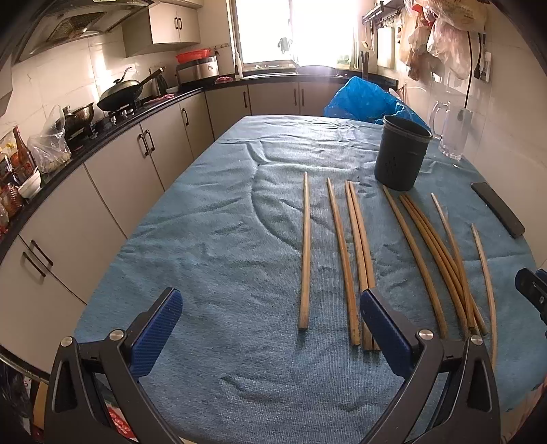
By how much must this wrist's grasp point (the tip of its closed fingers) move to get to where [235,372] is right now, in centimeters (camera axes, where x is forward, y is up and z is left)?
(0.0, -7.4, 2.7)

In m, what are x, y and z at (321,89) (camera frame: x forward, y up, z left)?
(1.204, 0.973, -0.345)

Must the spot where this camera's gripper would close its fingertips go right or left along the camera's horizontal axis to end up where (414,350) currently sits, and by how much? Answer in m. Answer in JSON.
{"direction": "right", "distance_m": 0.053}

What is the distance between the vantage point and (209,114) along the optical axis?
4.832ft

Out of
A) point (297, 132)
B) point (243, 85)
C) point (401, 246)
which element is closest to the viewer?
point (401, 246)

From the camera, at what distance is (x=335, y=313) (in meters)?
0.164

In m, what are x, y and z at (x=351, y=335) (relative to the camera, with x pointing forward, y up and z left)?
(0.146, -0.087, -0.065)

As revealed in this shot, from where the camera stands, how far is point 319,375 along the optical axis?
0.126 metres

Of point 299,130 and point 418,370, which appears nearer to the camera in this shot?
point 418,370

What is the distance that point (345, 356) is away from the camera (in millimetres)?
134

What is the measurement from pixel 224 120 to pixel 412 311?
1.726 m

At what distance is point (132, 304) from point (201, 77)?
1.642m

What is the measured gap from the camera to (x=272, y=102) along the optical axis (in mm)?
1339

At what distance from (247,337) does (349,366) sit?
86mm

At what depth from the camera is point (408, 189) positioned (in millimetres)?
283

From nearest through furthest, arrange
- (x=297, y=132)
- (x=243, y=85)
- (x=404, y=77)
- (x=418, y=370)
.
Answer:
(x=418, y=370) < (x=297, y=132) < (x=404, y=77) < (x=243, y=85)

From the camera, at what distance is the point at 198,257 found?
0.709 feet

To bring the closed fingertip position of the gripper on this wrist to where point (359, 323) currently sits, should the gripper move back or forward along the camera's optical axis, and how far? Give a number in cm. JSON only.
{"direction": "forward", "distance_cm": 2.3}

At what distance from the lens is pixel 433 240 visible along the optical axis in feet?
0.669

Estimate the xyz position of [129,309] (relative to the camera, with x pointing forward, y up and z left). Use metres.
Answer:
(0.169, -0.083, 0.147)

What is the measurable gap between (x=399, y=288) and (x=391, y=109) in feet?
2.732

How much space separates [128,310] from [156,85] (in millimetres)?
1881

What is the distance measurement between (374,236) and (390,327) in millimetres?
172

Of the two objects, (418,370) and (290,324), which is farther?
(290,324)

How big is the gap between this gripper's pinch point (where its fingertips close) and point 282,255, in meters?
0.084

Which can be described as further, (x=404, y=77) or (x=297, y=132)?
(x=404, y=77)

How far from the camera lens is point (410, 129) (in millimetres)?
261
